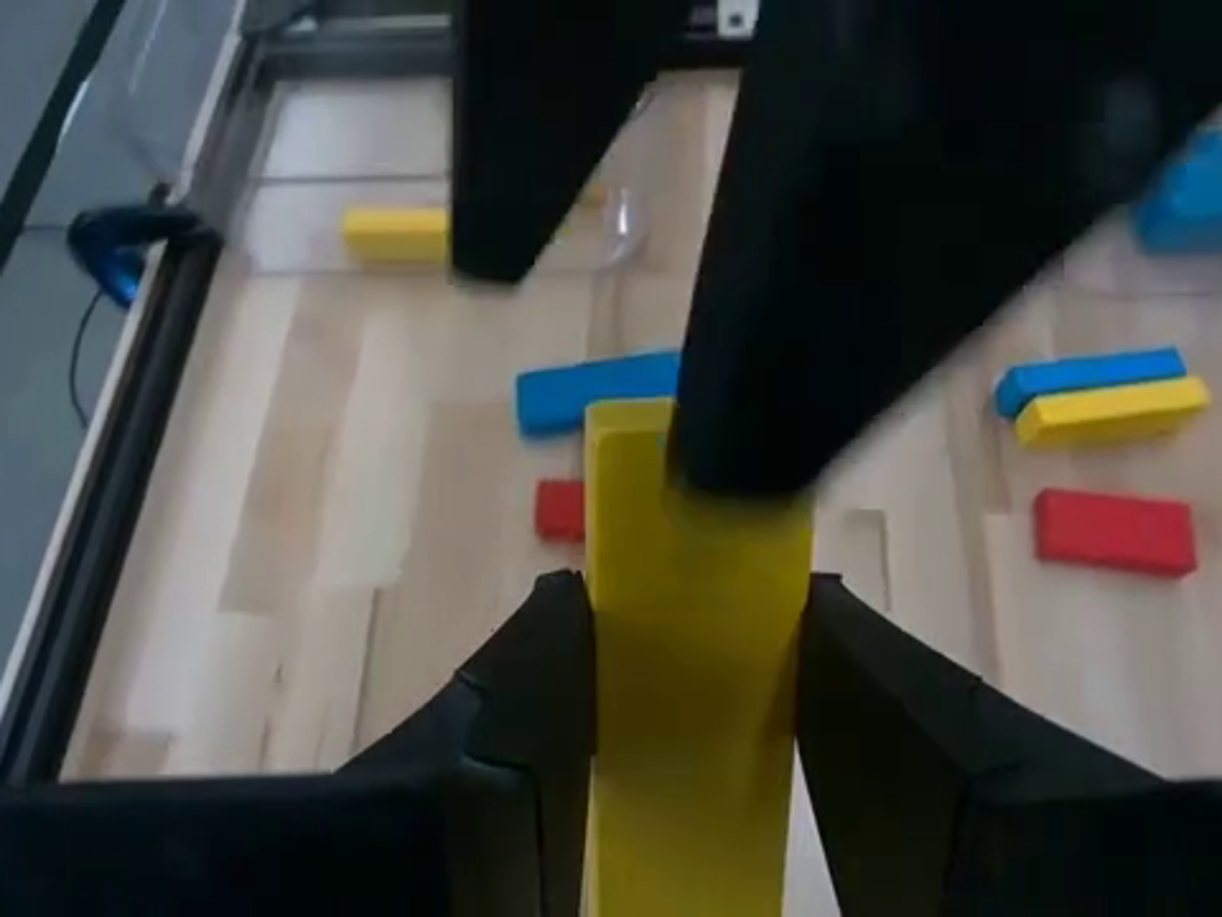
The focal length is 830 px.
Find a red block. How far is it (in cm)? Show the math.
Pixel: (1129, 533)
Edges: (1035, 525), (1192, 541)
Size in the image = sqrt((1192 - 1035)**2 + (541 - 525)**2) = 158 px
True size ~ 6.3 cm
Distance = focal length * true size / size in the image = 830 * 6.3 / 158 = 33.1 cm
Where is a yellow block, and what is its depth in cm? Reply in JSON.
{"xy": [1106, 416], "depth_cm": 36.3}
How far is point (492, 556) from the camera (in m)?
0.38
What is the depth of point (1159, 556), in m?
0.35
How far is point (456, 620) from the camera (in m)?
0.37
